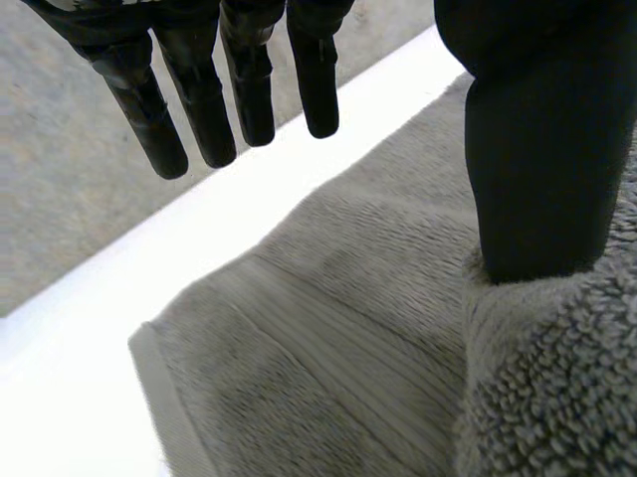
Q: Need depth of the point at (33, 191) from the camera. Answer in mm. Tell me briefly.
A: From where the picture was taken, the point at (33, 191) is about 463 mm away.
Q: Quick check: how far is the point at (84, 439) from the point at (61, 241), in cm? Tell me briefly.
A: The 3D distance between the point at (84, 439) and the point at (61, 241) comes to 35.6 cm.
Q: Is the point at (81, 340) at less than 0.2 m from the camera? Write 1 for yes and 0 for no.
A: 0
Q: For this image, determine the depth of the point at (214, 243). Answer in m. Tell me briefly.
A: From where the picture was taken, the point at (214, 243) is about 0.360 m away.
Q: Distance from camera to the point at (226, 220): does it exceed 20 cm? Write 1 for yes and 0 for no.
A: 1
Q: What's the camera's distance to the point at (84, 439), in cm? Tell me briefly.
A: The camera is separated from the point at (84, 439) by 21.5 cm.
